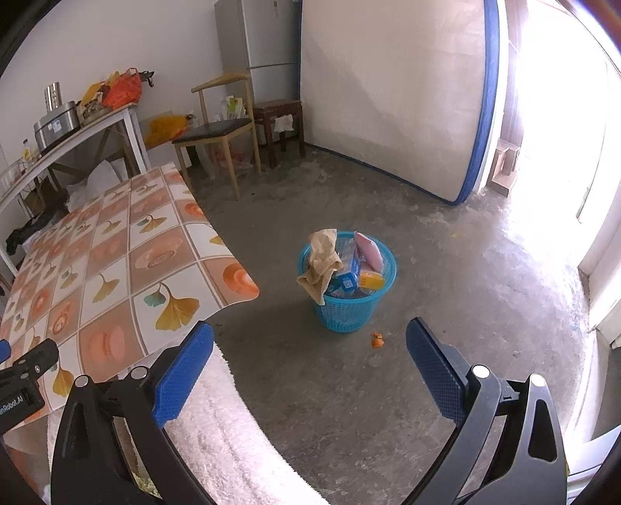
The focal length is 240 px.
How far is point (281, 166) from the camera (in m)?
1.601
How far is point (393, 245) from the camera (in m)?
0.958
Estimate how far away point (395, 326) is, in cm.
70.1
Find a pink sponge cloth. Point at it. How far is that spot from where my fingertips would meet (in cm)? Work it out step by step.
Where the fingertips would meet: at (309, 321), depth ≈ 12.9 cm
Pink sponge cloth: at (369, 249), depth ≈ 59.9 cm
Ahead = object depth − fingertip depth = 59.9 − 12.9 = 47.0 cm
Right of the fingertips ≈ 15.7 cm
Down from the fingertips ≈ -5.1 cm
Distance = √(ahead² + right² + down²) = √(47.0² + 15.7² + (-5.1)²) = 49.8 cm
